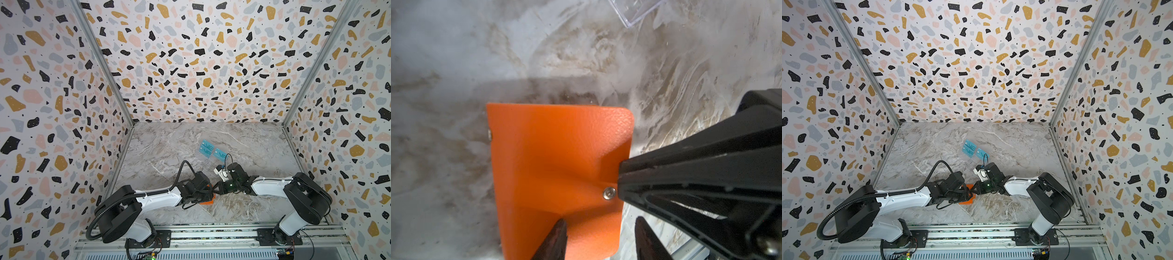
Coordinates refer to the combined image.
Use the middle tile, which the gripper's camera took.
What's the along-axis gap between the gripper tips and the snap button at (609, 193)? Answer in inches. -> 0.5
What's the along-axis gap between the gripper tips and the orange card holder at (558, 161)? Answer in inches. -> 0.3
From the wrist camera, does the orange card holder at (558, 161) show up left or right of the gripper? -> left
